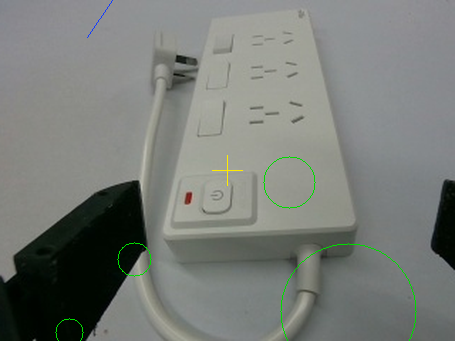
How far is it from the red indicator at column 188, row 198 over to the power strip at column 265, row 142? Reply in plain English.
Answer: A straight line from the red indicator at column 188, row 198 to the power strip at column 265, row 142 would be 5.0 centimeters long.
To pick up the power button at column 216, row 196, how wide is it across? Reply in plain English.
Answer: Width-wise, the power button at column 216, row 196 comes in at 1.2 centimeters.
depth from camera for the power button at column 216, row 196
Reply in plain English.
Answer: From where the picture was taken, the power button at column 216, row 196 is about 14.1 centimeters away.
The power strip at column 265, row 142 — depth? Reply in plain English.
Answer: From the look of it, the power strip at column 265, row 142 is 16.4 centimeters from the camera.
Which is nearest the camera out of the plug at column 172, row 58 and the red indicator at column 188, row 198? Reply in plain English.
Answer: Looking at the plug at column 172, row 58 and the red indicator at column 188, row 198, the camera sits closer to the red indicator.
